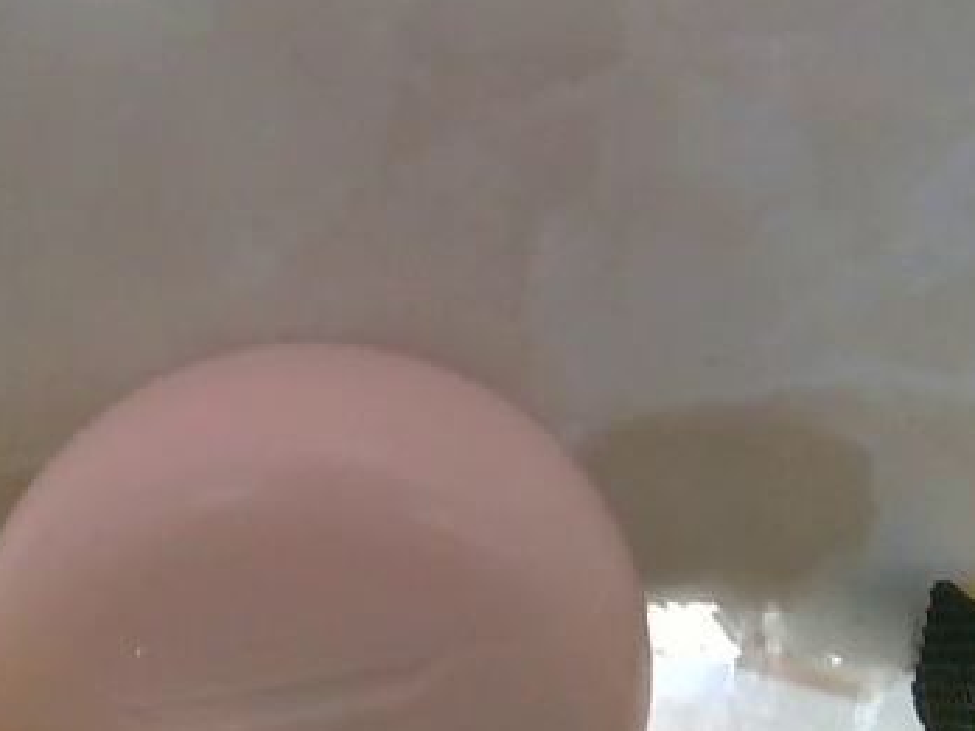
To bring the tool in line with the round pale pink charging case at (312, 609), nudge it left.
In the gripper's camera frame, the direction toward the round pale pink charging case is up.
